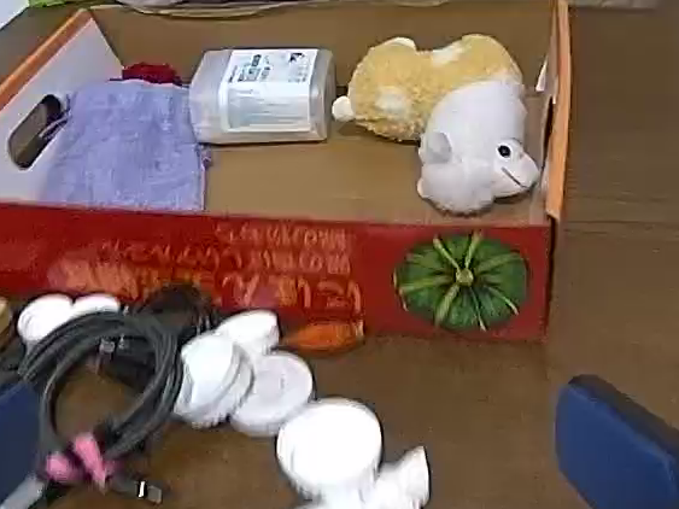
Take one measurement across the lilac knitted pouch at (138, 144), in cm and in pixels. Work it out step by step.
Real size ≈ 9.6 cm
Opposite edges: (54, 140), (201, 148)
Size in pixels = sqrt((201 - 54)^2 + (148 - 140)^2) = 147 px
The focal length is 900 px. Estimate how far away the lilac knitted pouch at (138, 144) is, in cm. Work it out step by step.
Distance = focal length * real size / size in pixels = 900 * 9.6 / 147 = 58.8 cm
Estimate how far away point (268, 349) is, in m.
0.408
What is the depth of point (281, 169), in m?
0.541
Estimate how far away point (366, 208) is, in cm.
49.7
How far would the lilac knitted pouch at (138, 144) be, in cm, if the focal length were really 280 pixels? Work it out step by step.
Distance = focal length * real size / size in pixels = 280 * 9.6 / 147 = 18.3 cm
